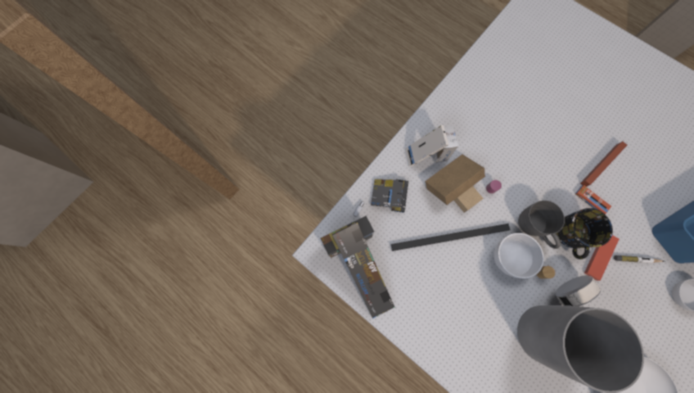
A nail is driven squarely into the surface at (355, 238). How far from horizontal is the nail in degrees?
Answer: 58 degrees
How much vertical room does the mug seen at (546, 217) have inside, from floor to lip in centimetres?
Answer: 6.6 centimeters
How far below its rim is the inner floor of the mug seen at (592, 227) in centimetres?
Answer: 6.8 centimeters
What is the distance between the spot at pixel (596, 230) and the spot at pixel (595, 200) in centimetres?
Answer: 8.3 centimeters
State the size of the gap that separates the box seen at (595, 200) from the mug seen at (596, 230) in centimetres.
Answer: 4.5 centimeters
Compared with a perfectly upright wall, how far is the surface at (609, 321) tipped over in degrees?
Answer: 1 degree
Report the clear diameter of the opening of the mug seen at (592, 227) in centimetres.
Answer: 8.3 centimeters
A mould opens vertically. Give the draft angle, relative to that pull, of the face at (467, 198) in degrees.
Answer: 90 degrees
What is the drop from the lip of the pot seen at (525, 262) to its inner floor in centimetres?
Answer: 3.8 centimeters
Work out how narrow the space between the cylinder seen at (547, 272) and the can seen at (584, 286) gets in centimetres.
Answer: 3.1 centimeters
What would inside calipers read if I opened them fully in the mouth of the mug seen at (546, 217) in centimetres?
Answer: 7.8 centimeters
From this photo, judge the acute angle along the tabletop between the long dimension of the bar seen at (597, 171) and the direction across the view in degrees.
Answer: 43 degrees
